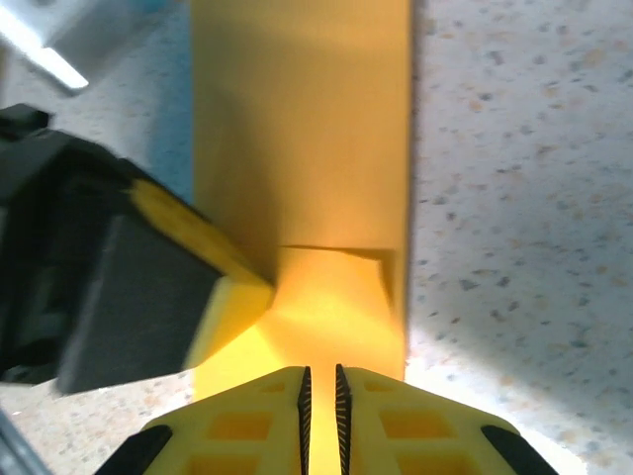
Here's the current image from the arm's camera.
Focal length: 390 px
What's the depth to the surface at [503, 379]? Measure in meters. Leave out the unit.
0.113
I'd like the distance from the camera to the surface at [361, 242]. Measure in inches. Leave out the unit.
5.2
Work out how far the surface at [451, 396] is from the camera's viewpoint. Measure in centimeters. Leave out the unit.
12.1
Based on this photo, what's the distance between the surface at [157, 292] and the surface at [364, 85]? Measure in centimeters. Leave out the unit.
9.2
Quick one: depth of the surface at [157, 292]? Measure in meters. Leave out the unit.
0.108
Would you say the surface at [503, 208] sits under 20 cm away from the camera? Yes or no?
Yes
